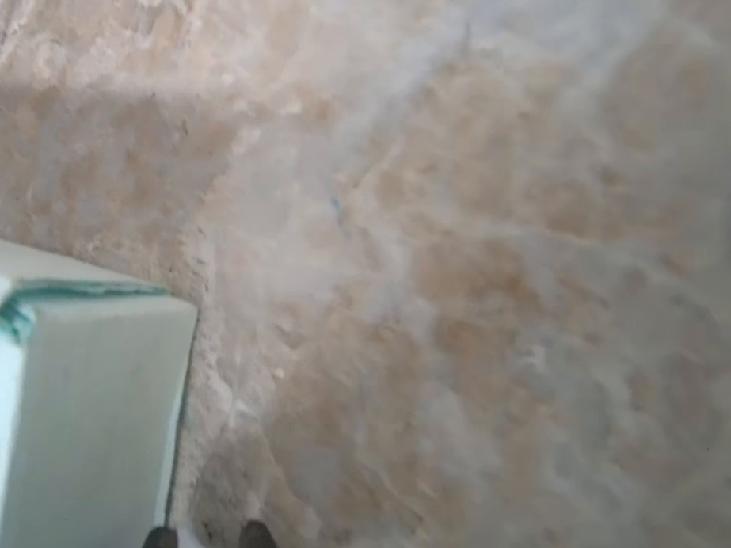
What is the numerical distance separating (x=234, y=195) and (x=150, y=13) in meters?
0.042

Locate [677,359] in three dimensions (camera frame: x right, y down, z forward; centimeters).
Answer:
(3.9, 1.0, 8.8)

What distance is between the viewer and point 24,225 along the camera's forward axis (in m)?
0.108

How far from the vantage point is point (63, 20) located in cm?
10.6

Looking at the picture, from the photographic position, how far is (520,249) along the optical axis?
0.090 meters

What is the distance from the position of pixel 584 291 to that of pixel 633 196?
0.014 meters

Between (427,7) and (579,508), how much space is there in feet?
0.241

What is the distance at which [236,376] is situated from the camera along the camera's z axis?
0.323 ft

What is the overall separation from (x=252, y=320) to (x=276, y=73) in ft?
0.141

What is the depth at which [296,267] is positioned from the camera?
3.79 inches

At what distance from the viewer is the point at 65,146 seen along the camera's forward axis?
0.106 metres

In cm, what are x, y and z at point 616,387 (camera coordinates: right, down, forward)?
(3.2, 1.5, 8.9)

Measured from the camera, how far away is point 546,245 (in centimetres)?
9.0

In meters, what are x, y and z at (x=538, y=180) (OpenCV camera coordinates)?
(0.024, -0.013, 0.090)

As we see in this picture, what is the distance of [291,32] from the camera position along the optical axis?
0.315 ft

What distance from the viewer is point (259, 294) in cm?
9.8
